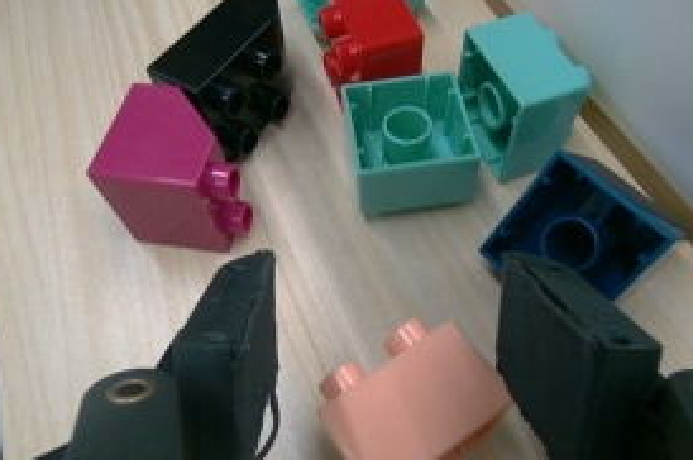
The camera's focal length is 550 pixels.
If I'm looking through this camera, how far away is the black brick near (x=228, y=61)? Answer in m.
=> It's roughly 0.148 m from the lens.
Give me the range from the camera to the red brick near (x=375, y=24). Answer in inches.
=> Somewhere near 5.9 in.
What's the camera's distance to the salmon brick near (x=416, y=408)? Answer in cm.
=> Close to 9.8 cm.
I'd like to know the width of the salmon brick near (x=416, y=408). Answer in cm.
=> 1.9 cm or so.
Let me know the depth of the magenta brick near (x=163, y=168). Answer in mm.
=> I'd say 131 mm.
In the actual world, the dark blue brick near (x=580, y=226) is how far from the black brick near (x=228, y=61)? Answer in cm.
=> Close to 9.9 cm.
